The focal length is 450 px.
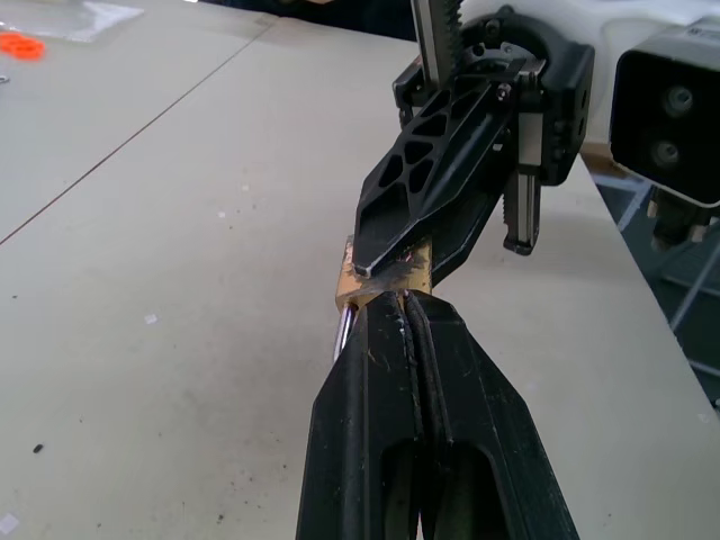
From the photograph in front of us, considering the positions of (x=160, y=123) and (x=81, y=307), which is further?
(x=160, y=123)

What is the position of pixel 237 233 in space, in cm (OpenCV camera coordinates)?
(-7.5, -2.4, 27.3)

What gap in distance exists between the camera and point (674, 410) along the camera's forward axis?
0.22 meters

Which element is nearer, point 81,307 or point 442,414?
point 442,414

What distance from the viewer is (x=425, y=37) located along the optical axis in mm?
128

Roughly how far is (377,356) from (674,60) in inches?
4.37

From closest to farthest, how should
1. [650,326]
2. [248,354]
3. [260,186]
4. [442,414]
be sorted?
1. [442,414]
2. [248,354]
3. [650,326]
4. [260,186]

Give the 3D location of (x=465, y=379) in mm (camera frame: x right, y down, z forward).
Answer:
(15, 16, 65)

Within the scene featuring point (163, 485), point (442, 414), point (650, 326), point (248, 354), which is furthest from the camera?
point (650, 326)

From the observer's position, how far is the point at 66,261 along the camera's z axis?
234 mm

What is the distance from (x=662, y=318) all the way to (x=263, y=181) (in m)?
0.28

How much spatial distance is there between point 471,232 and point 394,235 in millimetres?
30

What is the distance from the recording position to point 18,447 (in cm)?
16.4

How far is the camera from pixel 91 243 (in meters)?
0.25

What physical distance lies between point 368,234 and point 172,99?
0.36m

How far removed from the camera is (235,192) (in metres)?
0.30

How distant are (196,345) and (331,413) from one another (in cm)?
16.2

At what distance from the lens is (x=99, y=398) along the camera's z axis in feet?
0.60

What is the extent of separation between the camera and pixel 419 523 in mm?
65

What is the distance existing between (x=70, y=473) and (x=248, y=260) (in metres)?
0.13

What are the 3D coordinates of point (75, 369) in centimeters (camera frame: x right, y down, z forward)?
(-12.2, 4.2, 18.9)

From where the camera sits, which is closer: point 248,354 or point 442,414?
point 442,414

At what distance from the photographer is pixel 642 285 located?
0.964 feet
